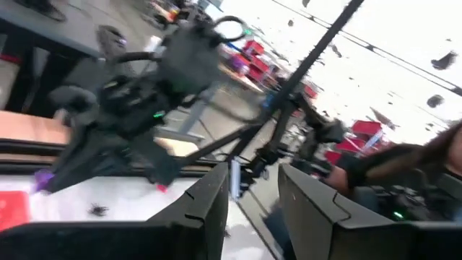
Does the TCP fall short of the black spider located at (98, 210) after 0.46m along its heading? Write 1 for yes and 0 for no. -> 0
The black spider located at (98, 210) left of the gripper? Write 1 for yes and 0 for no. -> 1
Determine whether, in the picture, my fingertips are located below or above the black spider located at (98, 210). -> above
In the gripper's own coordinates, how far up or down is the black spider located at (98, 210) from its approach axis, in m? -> 0.236m down
